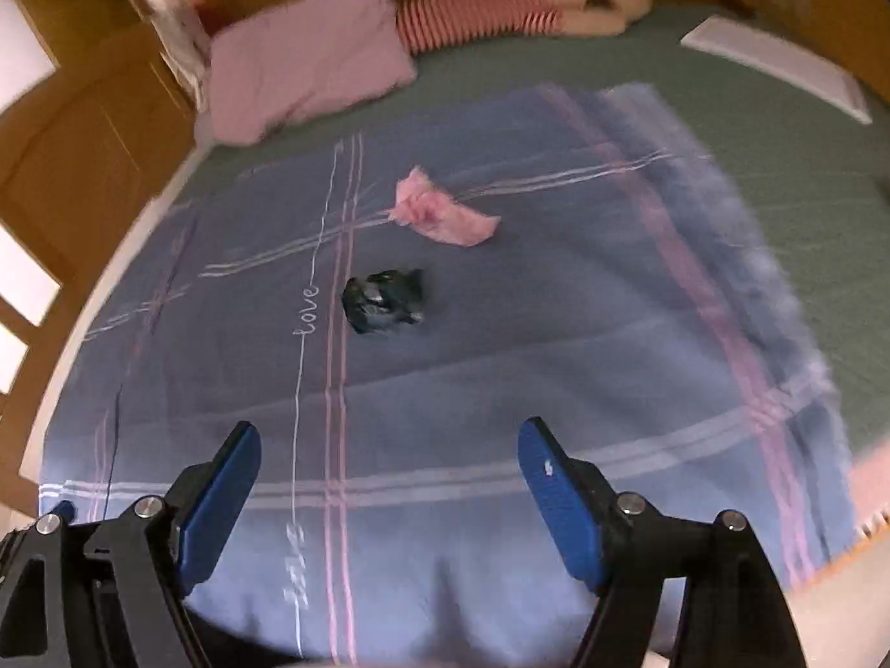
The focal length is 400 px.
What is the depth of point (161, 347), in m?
0.461
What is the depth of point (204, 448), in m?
0.341
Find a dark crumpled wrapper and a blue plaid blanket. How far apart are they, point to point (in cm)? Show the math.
Dark crumpled wrapper: at (384, 300), depth ≈ 31.9 cm
Blue plaid blanket: at (528, 354), depth ≈ 29.0 cm
Difference across the image ≈ 11.7 cm
Depth difference = 31.9 - 29.0 = 2.9 cm
Distance = √(difference across the image² + depth difference²) = √(11.7² + 2.9²) = 12.1 cm
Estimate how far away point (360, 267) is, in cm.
41.3
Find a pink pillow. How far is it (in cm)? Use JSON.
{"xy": [305, 57], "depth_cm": 74.1}
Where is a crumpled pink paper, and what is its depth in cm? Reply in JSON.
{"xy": [442, 213], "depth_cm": 36.8}
